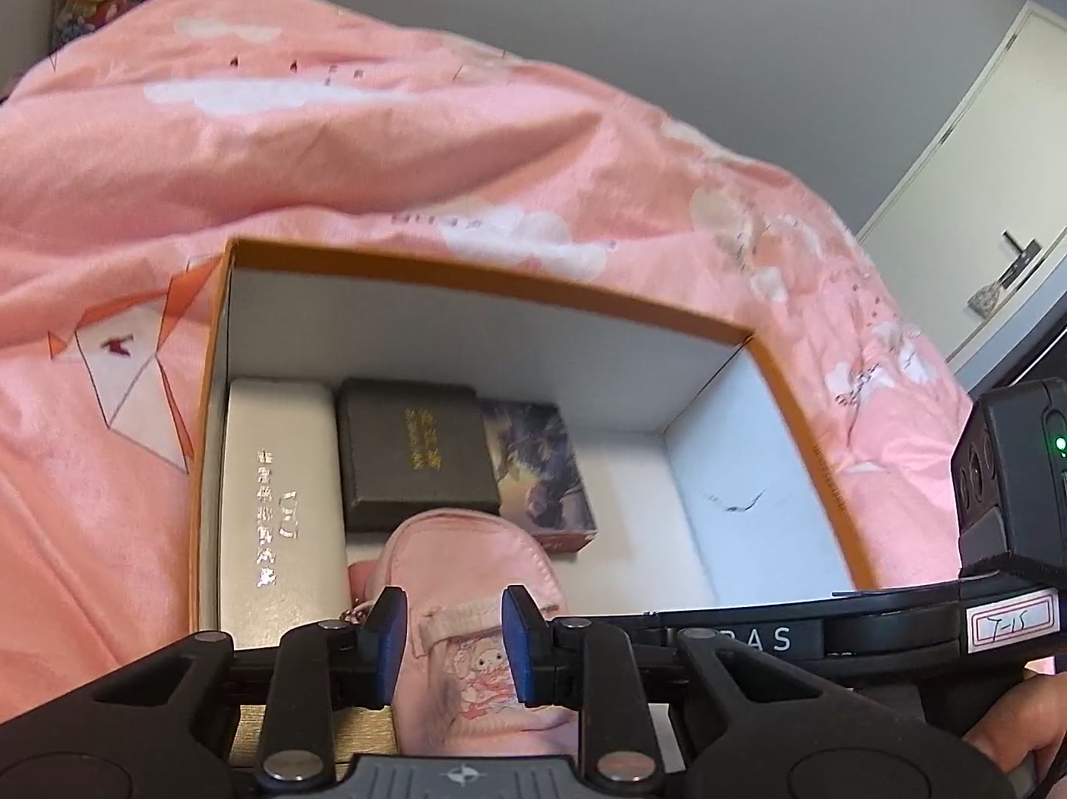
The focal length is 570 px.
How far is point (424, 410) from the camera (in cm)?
29.2
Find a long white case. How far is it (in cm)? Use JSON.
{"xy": [278, 505], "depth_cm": 23.9}
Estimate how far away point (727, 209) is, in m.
0.576
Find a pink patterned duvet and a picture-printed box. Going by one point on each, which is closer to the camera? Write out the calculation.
Pink patterned duvet: pixel (80, 187), depth ≈ 25.7 cm
Picture-printed box: pixel (540, 475), depth ≈ 30.8 cm
Depths: 25.7 < 30.8
Closer: pink patterned duvet
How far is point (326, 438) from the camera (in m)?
0.270
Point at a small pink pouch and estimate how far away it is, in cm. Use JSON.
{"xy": [471, 566], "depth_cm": 22.9}
